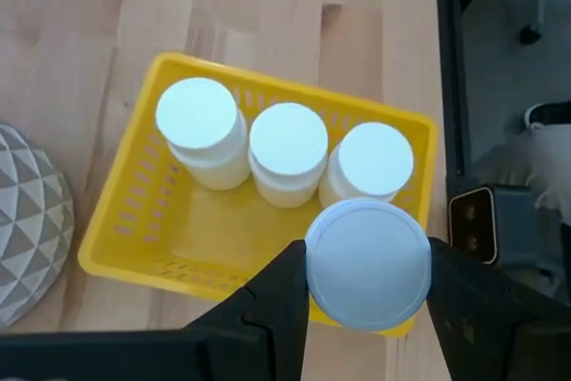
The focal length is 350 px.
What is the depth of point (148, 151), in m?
0.17
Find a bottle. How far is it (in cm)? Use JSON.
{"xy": [200, 119], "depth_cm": 15.7}
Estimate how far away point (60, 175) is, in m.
0.20
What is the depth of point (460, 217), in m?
0.22
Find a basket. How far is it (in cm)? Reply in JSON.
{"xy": [186, 239], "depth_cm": 21.2}
